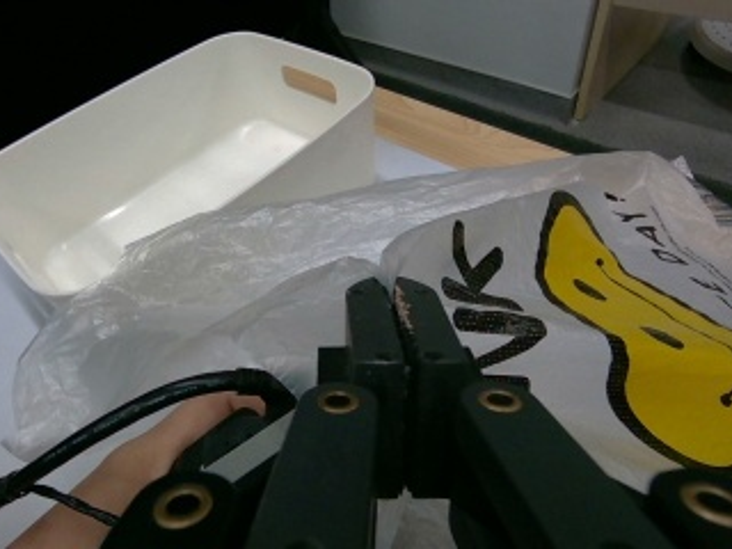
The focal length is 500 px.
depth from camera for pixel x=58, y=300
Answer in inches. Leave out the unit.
10.1
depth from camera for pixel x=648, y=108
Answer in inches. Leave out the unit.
57.4
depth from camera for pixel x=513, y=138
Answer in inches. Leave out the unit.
19.1
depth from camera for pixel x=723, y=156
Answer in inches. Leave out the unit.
51.0
